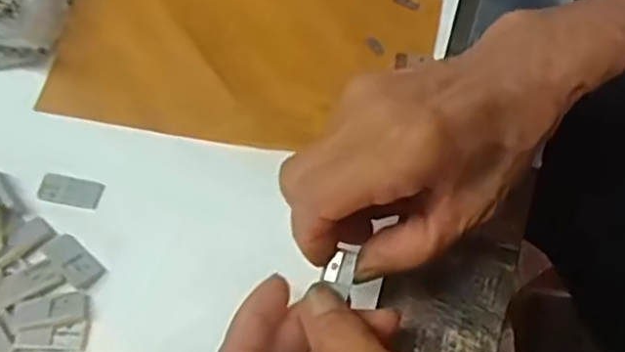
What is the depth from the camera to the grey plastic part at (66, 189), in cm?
32.6
